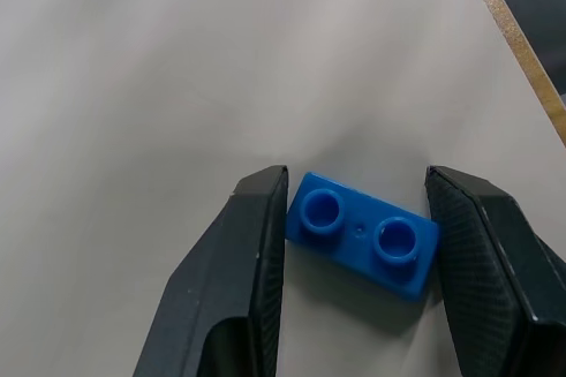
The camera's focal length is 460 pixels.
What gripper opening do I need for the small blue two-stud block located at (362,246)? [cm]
1.5 cm.
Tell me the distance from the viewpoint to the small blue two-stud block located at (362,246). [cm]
9.2 cm.
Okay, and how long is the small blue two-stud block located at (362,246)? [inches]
1.2 in.
